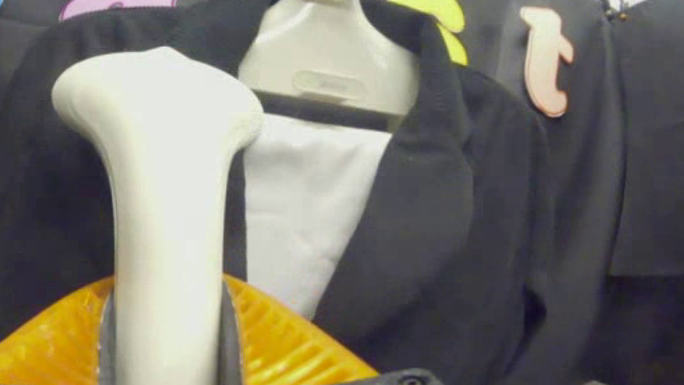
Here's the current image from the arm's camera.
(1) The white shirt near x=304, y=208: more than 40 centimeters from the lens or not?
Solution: nope
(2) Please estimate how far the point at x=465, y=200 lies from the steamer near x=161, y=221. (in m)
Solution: approx. 0.172 meters
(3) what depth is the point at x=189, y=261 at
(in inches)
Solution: approx. 4.7 inches
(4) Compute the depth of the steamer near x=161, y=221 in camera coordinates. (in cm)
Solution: approx. 11.8 centimeters
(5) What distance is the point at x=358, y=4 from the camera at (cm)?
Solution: approx. 26.0 centimeters
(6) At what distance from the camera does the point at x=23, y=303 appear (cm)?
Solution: approx. 16.9 centimeters
